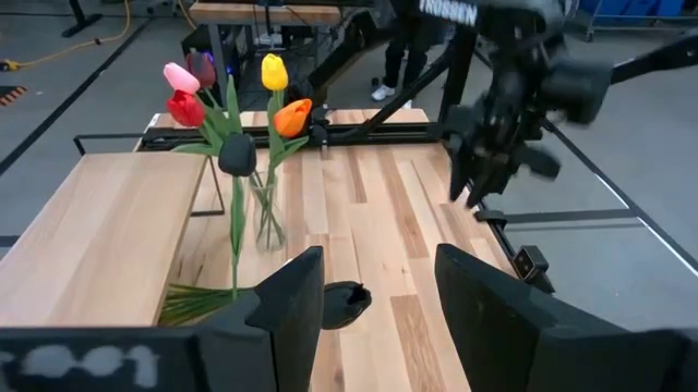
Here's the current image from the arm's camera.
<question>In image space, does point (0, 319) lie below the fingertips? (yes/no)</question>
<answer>Yes.</answer>
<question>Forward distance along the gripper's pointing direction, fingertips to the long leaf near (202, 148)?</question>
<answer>388 millimeters.</answer>
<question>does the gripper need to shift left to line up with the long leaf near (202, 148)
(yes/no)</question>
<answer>Yes.</answer>
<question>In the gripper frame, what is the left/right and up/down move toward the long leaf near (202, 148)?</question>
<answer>Left by 219 millimeters and down by 46 millimeters.</answer>
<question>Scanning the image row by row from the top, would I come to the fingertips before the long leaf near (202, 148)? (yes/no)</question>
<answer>No.</answer>
